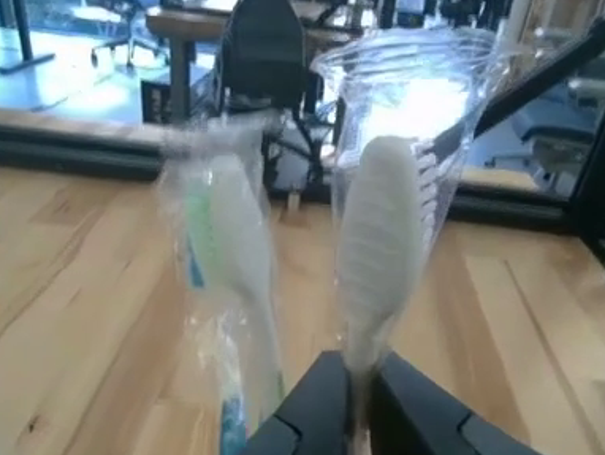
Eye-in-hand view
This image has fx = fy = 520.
<question>relative position of the white wrapped toothbrush at (376, 229) wrt fingertips in gripper coords
(Unit: cm) Round it.</question>
<answer>right 0 cm, up 3 cm, back 1 cm</answer>
